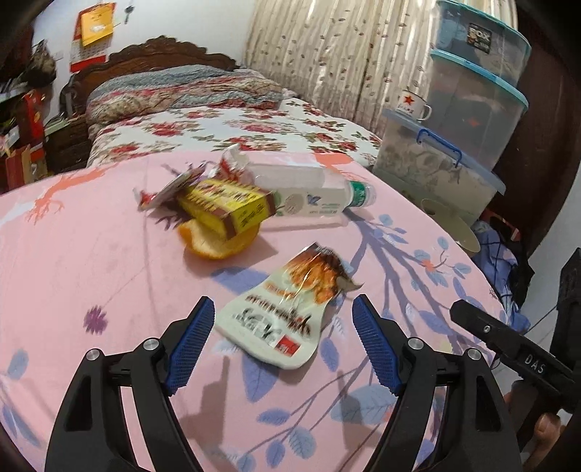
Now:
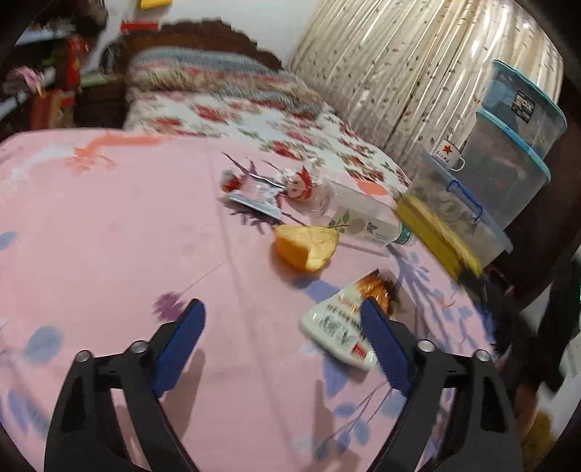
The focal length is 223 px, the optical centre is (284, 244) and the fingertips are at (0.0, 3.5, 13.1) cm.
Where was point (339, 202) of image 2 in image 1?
[263, 183]
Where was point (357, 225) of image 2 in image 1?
[294, 202]
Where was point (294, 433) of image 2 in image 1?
[206, 441]
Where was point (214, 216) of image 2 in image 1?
[139, 228]
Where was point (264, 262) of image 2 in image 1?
[180, 262]
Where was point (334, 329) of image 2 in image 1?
[255, 322]
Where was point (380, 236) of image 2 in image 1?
[328, 206]
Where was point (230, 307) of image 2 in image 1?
[144, 312]
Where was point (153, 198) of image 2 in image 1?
[90, 227]
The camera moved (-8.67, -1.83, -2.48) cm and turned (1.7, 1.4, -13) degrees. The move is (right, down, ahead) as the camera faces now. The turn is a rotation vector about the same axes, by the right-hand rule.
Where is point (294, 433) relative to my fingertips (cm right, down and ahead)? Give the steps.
Same point in image 1: (206, 441)
Lens distortion: too large to triangulate
Depth ≈ 11.5 cm
Right of the camera ≈ 0.7 cm
Down from the camera ≈ 13.4 cm
From the fingertips = (right, down, depth) − fingertips = (0.7, 13.4, 11.5) − (0.0, 3.5, 13.1) = (0.7, 9.9, -1.6) cm
Between the fingers? no
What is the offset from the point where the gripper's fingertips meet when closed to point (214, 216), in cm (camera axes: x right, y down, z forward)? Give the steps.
Same point in image 1: (139, 228)
Lens distortion: too large to triangulate
Depth ≈ 23.8 cm
Right of the camera ≈ -7.8 cm
Down from the camera ≈ -3.1 cm
From the fingertips = (right, down, depth) − fingertips = (-7.8, -3.1, 23.8) − (0.0, 3.5, 13.1) = (-7.8, -6.6, 10.7) cm
Between the fingers? no
